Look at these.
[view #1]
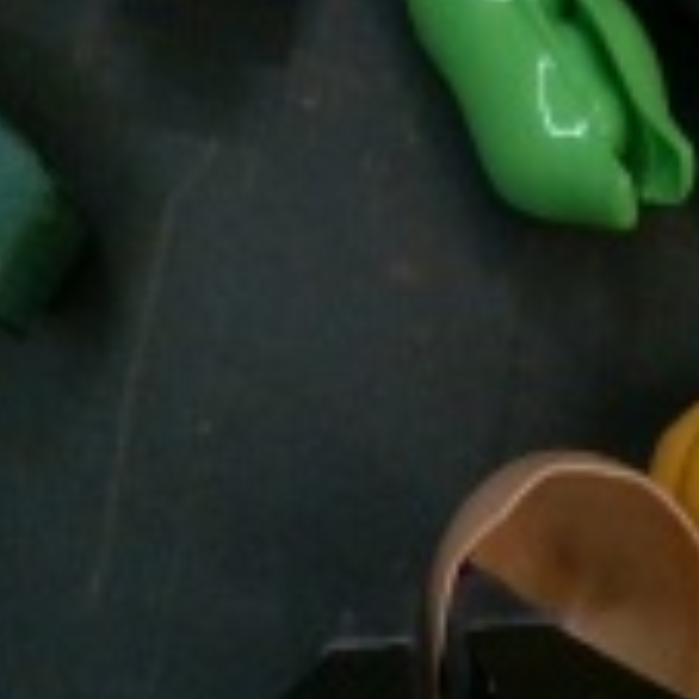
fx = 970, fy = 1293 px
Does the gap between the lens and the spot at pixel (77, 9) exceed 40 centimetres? No.
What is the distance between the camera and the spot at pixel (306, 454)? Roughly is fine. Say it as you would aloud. Nineteen centimetres.
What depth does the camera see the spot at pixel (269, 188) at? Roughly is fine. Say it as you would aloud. Nineteen centimetres.
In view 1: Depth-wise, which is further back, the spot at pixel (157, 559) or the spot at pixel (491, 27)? The spot at pixel (157, 559).
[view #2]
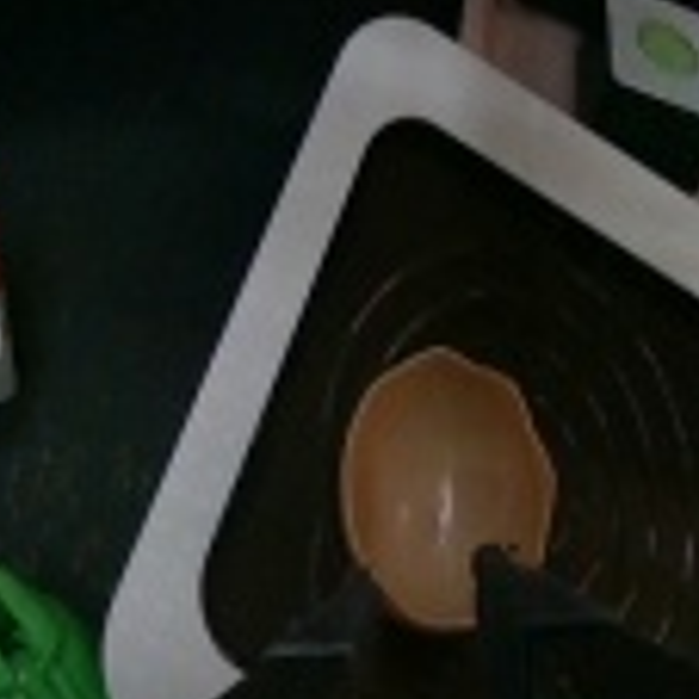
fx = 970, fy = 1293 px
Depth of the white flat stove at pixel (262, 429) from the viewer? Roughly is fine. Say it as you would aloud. Twenty centimetres.
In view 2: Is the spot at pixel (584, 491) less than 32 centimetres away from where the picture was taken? Yes.
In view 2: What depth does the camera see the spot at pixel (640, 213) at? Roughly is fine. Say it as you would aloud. Twenty-four centimetres.
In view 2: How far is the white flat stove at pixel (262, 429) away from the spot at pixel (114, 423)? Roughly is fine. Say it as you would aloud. Five centimetres.
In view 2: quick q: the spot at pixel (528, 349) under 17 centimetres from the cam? No.
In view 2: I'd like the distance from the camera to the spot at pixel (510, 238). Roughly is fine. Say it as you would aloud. Twenty-three centimetres.
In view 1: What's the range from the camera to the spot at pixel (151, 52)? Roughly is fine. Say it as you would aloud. Twenty centimetres.
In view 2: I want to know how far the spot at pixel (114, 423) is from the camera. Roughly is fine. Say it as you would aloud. Twenty-four centimetres.
